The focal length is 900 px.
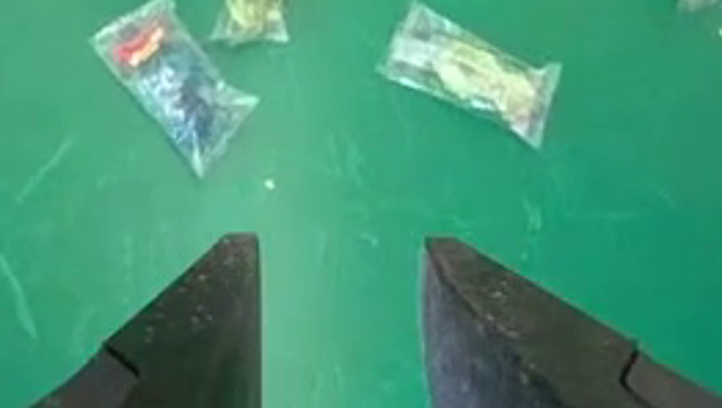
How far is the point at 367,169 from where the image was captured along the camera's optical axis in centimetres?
37.6

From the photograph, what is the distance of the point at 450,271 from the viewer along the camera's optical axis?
0.10m

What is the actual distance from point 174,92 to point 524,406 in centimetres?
30.1

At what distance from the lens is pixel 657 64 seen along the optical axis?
1.389 feet

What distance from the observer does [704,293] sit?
40.5cm

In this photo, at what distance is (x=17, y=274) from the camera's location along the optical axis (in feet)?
1.08

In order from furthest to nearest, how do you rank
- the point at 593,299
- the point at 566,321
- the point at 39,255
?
the point at 593,299 → the point at 39,255 → the point at 566,321

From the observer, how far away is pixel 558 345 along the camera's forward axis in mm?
79

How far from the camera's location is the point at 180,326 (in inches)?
3.12

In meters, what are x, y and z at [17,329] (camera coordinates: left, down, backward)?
(0.128, 0.047, -0.326)

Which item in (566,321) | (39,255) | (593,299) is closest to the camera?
(566,321)

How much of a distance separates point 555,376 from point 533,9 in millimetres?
359

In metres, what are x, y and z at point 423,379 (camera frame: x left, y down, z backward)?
(-0.023, 0.068, -0.364)

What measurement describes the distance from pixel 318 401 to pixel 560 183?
0.462ft

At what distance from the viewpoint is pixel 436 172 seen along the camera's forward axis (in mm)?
383

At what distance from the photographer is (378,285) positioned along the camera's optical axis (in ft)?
1.20

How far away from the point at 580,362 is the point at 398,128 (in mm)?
309

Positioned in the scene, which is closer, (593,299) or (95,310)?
(95,310)

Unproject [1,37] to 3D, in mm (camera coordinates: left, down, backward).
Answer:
(146, -67, -345)

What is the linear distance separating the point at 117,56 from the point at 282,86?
7.0 cm

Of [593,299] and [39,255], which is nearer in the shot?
[39,255]

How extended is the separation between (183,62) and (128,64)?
23mm
